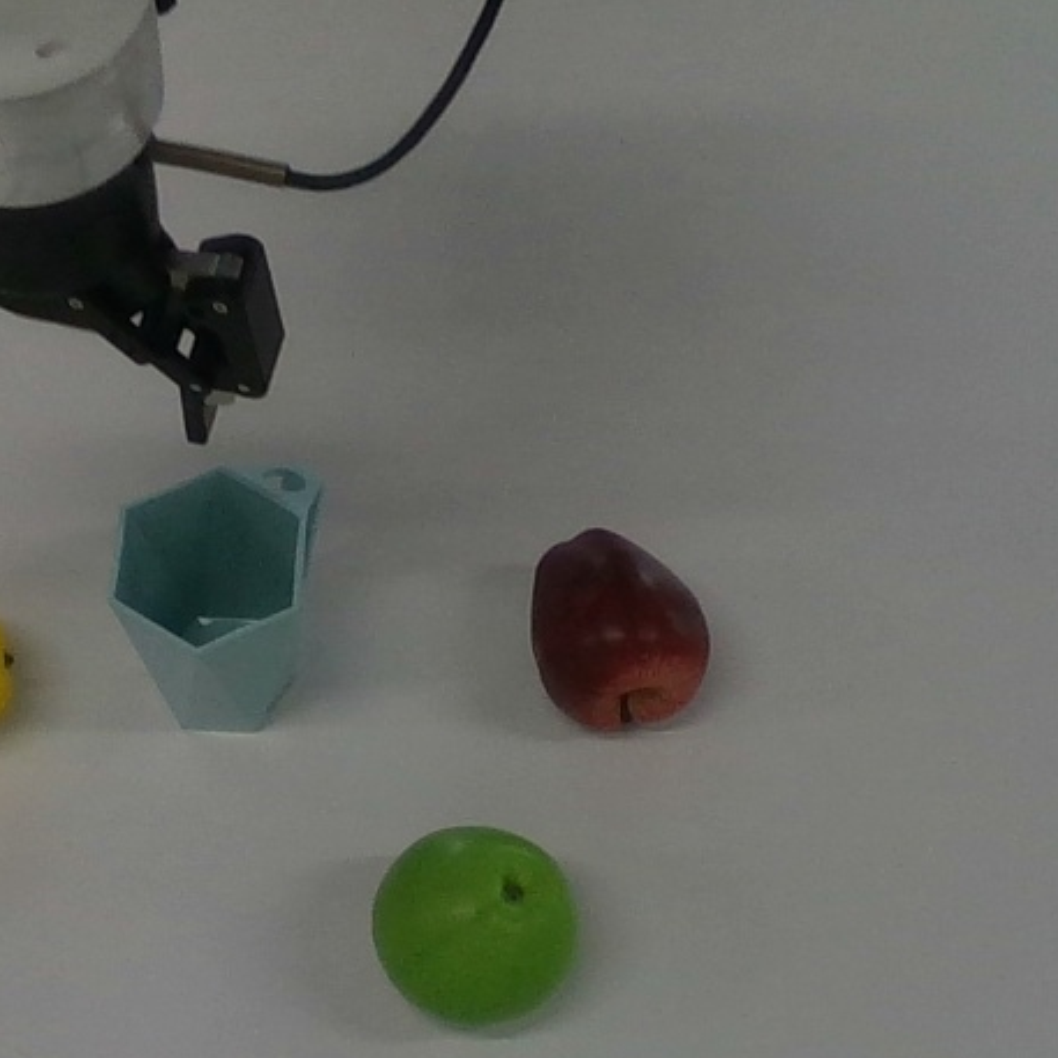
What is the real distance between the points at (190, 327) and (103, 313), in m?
0.05
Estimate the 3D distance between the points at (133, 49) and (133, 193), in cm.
6.8
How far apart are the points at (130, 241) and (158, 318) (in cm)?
5.9
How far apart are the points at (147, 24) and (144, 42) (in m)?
0.006
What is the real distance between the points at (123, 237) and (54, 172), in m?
0.06
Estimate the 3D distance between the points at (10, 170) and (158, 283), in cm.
10.0
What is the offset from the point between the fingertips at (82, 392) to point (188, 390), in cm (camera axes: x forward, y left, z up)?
-4.4, -4.6, -0.6
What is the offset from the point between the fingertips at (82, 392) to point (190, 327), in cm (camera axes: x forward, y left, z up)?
-4.5, -4.7, 1.6
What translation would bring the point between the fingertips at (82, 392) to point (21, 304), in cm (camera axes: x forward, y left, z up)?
-6.6, 0.9, 2.0
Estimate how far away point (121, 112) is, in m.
0.60
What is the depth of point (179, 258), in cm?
68.8
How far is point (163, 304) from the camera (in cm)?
72.3
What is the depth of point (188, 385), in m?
0.73
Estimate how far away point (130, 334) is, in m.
0.70
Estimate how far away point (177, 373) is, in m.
0.73
